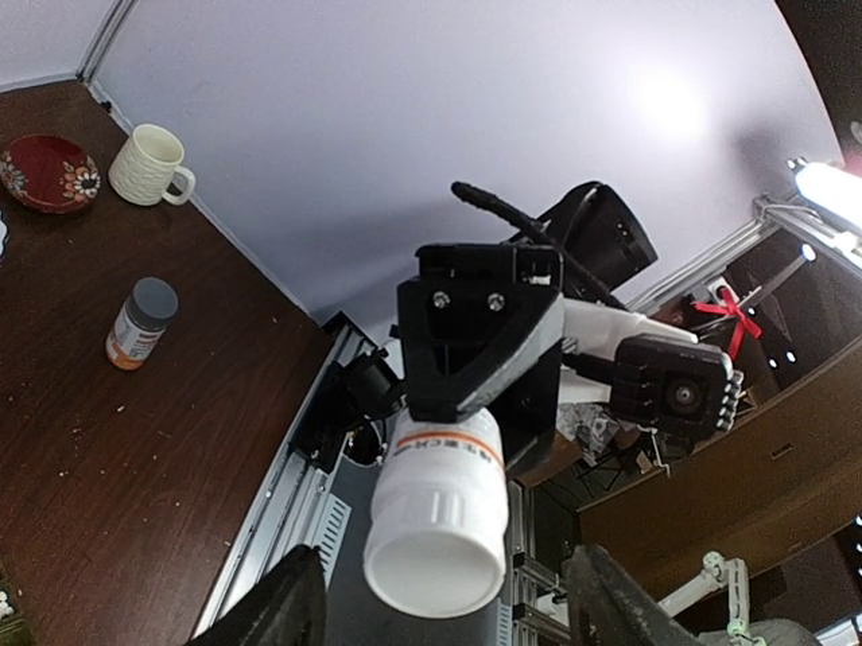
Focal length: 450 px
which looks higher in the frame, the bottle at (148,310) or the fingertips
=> the bottle at (148,310)
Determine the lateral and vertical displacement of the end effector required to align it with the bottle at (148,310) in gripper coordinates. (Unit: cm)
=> left: 28.9 centimeters, down: 4.5 centimeters
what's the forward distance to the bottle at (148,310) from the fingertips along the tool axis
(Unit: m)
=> approx. 0.287 meters
